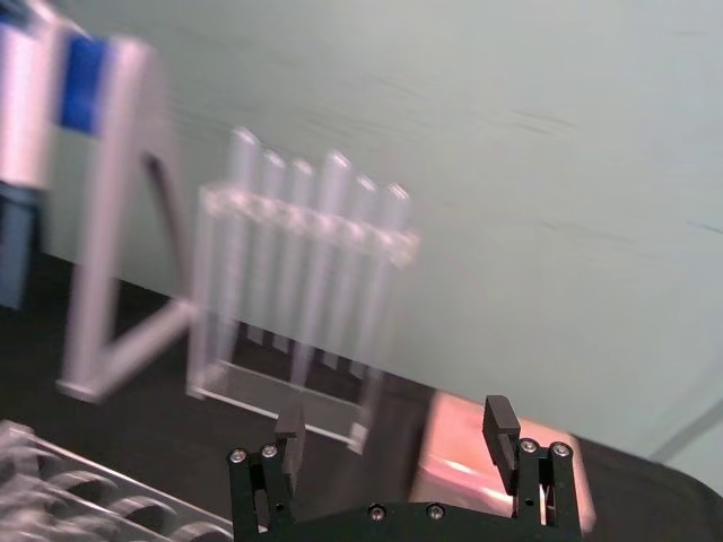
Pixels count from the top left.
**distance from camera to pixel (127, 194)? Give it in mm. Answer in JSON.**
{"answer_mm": 341}

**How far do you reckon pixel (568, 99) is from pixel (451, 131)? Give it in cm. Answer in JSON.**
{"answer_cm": 16.4}

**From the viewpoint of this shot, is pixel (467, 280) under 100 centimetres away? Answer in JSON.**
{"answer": true}

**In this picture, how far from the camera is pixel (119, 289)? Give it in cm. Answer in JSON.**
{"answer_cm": 53.4}

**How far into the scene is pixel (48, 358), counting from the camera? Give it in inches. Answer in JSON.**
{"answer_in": 16.4}

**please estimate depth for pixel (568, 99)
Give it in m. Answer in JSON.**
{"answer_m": 0.610}

